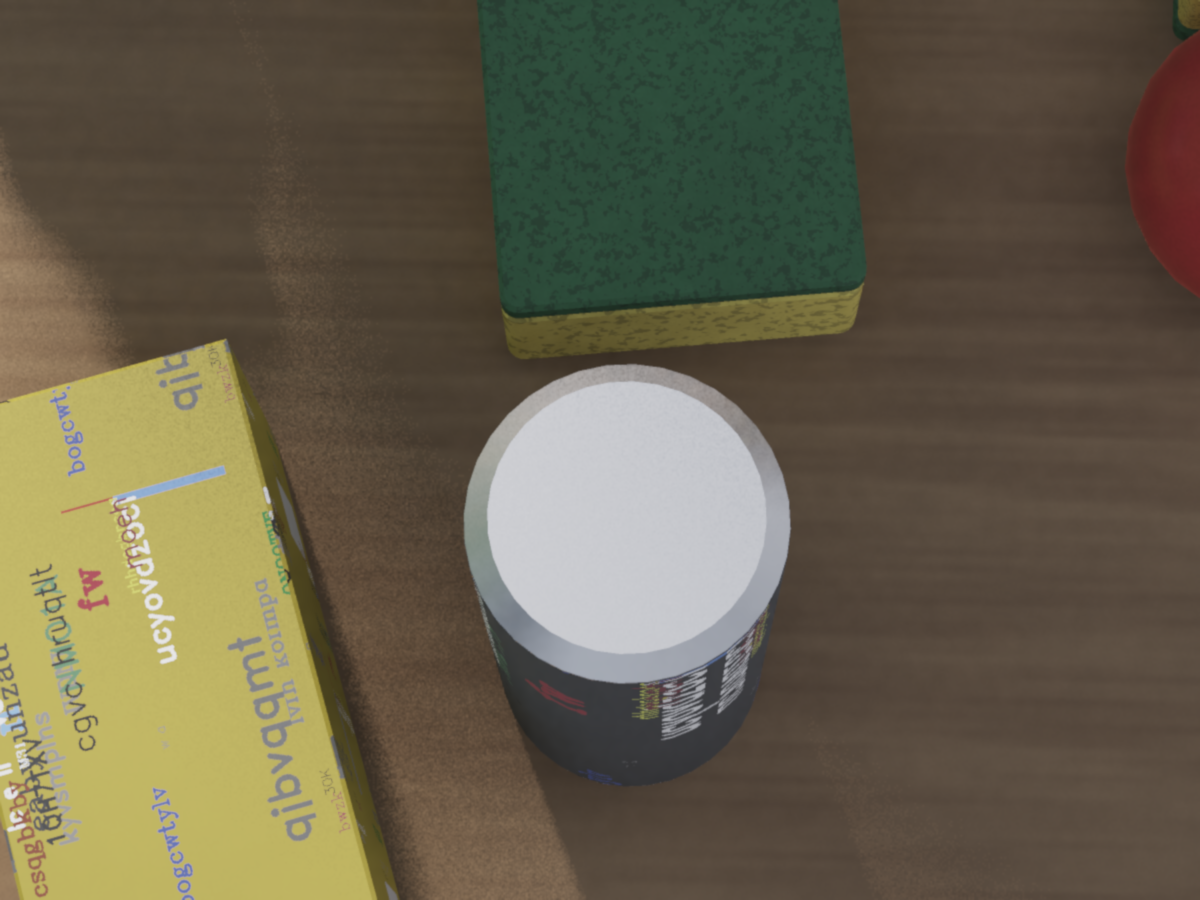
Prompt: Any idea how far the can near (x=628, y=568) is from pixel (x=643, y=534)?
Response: It's about 0.6 cm.

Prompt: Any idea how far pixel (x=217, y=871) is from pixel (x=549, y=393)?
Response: It's about 11.0 cm.

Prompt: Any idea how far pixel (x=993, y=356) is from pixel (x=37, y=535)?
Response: It's about 20.6 cm.

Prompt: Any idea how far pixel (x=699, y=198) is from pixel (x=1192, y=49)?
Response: It's about 10.2 cm.

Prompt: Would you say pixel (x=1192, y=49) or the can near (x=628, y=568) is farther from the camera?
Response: That's pixel (x=1192, y=49).

